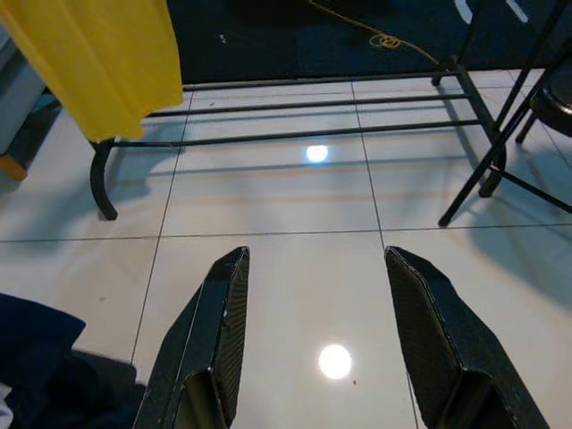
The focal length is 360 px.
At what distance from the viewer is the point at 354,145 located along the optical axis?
1017mm

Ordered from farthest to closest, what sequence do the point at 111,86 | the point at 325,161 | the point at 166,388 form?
the point at 325,161
the point at 111,86
the point at 166,388

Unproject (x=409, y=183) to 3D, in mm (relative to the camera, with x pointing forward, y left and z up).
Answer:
(926, -314, 65)

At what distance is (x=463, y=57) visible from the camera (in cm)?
119.4

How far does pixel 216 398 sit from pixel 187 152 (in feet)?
3.350

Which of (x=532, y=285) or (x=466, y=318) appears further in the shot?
(x=532, y=285)

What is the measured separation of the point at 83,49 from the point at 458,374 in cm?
77.1

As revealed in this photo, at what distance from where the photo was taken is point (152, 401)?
6.3cm

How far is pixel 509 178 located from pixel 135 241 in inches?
34.89

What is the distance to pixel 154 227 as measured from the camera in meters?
0.888

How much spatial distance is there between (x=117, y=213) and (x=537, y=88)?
36.39 inches

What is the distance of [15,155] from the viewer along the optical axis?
3.476 feet

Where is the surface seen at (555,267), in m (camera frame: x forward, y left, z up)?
(0.800, -0.592, -0.129)

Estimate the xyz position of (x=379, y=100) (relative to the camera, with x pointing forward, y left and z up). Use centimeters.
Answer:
(110.2, -28.2, 32.8)

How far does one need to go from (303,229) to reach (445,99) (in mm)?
621

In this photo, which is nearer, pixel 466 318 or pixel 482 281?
pixel 466 318

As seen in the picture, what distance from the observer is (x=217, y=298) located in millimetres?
82

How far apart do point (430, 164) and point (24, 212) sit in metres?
1.061

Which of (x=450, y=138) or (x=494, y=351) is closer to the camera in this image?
(x=494, y=351)

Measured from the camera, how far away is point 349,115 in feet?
3.599

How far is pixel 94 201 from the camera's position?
949mm

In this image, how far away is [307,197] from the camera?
0.914 meters

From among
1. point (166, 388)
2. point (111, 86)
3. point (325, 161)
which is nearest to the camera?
point (166, 388)
